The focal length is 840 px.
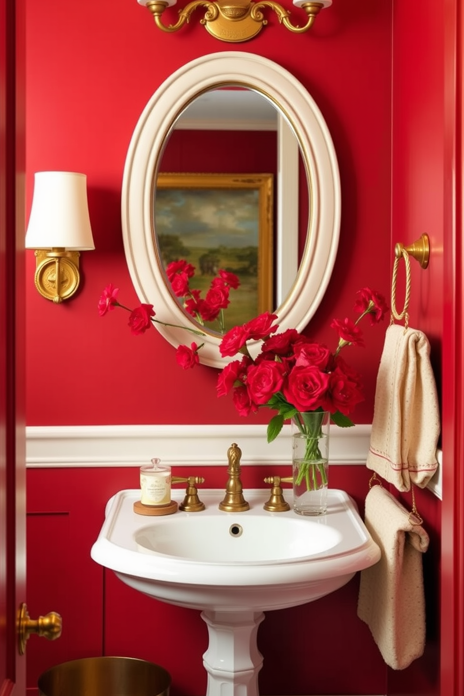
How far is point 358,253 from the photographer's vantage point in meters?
2.26

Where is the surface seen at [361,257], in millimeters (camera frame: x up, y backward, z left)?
(245, -2260, -350)

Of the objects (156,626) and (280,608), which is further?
(156,626)

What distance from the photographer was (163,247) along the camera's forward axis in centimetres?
219

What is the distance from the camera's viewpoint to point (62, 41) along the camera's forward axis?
219cm

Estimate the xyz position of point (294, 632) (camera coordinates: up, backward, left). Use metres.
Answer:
(-0.77, -2.27, -0.17)

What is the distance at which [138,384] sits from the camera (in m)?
2.24

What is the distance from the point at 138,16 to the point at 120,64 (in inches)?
5.2

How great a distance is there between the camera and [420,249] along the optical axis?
190 centimetres

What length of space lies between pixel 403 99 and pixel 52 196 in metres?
0.92

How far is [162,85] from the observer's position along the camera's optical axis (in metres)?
2.17

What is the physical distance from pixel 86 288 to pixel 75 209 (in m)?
0.23

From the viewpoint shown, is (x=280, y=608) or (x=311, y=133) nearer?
(x=280, y=608)

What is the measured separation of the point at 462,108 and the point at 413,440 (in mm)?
827

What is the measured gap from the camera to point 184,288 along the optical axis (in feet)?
7.09

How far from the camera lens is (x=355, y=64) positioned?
2.23 metres

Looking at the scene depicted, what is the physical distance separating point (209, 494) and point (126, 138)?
0.97 metres

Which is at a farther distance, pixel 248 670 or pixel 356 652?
pixel 356 652

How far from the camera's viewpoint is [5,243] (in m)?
0.94

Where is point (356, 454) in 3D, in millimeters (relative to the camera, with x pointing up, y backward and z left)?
(-285, -2253, -334)

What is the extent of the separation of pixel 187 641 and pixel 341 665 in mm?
426
